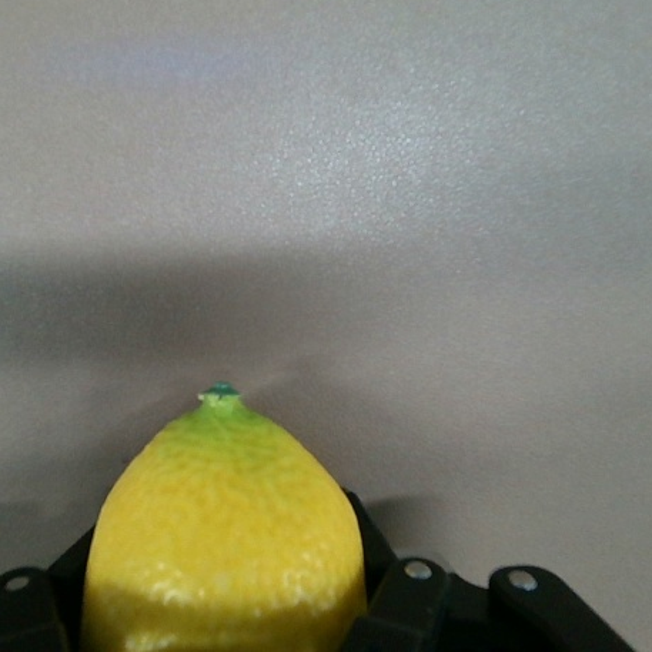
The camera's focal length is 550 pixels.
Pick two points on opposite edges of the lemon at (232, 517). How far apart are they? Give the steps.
Actual span: about 5.4 cm
Edges: (99, 517), (354, 517)
Apparent span = 354 - 99 = 255 px
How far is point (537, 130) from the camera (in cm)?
13.9
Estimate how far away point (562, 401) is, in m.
0.150
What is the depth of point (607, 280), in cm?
14.5
